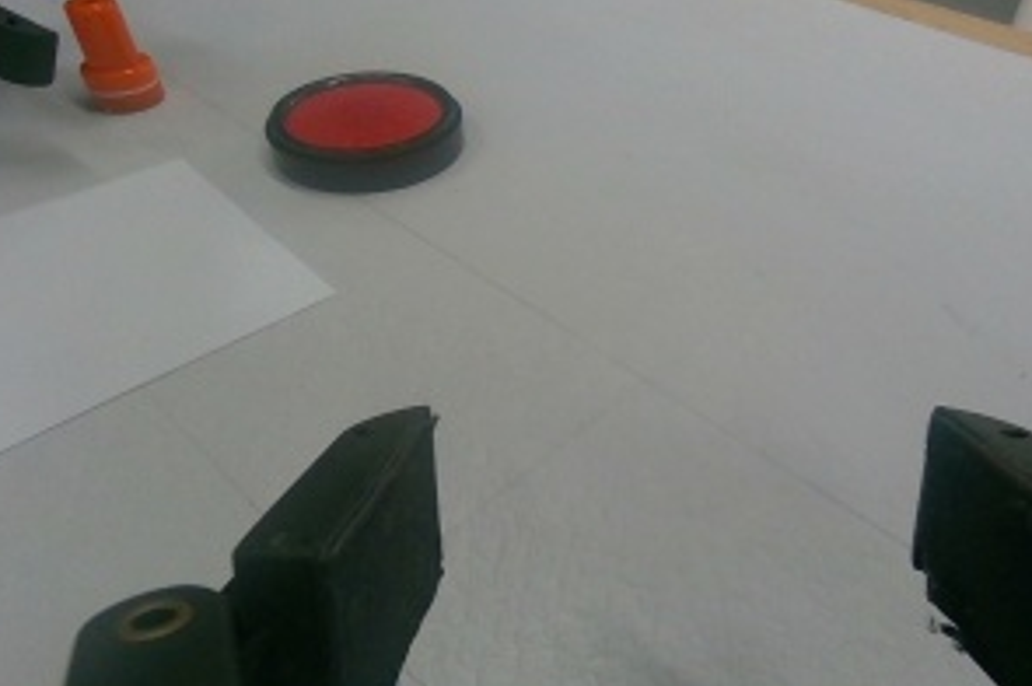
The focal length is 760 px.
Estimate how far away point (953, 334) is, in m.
0.215
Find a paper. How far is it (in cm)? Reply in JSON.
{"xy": [43, 309], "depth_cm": 21.2}
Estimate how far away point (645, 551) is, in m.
0.163
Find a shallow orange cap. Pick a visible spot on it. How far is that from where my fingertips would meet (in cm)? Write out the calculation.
Where the fingertips would meet: pixel (671, 460), depth ≈ 11.2 cm
Shallow orange cap: pixel (120, 75), depth ≈ 28.6 cm
Forward = object depth − fingertip depth = 28.6 − 11.2 = 17.4 cm
Right of the fingertips ≈ -19.5 cm
Down from the fingertips ≈ -13.5 cm
Distance = √(forward² + right² + down²) = √(17.4² + (-19.5)² + (-13.5)²) = 29.4 cm
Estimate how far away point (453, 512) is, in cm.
16.9
